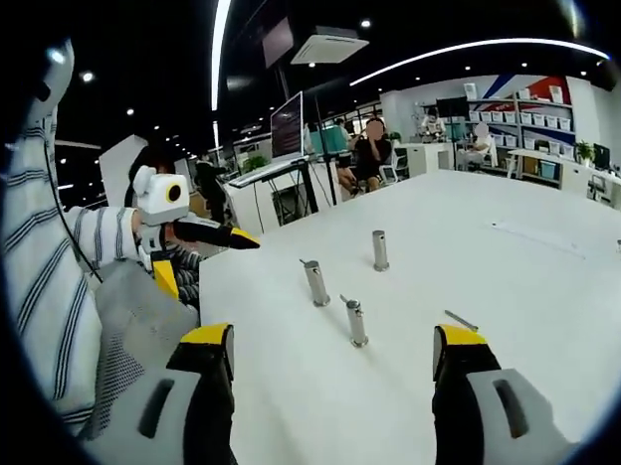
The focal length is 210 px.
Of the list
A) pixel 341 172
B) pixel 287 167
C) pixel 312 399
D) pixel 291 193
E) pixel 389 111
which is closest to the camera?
pixel 312 399

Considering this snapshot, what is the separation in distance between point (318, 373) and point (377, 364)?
0.06 metres

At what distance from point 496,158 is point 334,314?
4617mm

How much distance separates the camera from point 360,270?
338 mm

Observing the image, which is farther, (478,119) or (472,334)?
(478,119)

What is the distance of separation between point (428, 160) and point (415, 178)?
2.61 metres

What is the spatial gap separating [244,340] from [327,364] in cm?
12.2

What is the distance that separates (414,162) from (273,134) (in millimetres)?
2908

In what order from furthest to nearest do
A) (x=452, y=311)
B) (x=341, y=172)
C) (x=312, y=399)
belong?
(x=341, y=172) → (x=452, y=311) → (x=312, y=399)

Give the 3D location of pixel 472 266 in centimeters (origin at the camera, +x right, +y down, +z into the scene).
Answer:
(25.3, 5.4, 25.7)

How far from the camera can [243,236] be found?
0.30 metres

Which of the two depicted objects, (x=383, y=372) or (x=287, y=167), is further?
(x=287, y=167)

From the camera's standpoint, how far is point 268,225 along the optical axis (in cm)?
211.6

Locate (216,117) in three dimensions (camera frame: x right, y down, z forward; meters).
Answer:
(-2.312, -2.769, 4.193)

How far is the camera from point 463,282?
9.31 inches

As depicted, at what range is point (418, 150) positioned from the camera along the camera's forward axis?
9.471 ft

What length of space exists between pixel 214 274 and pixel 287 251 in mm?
180

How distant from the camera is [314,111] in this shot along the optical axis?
1785 millimetres

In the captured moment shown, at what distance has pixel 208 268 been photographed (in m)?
0.48

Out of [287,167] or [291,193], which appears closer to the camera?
[287,167]

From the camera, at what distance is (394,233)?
425mm

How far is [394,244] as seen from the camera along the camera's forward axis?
1.259 feet

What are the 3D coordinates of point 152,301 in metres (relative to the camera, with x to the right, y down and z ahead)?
(-0.247, 0.105, 0.247)
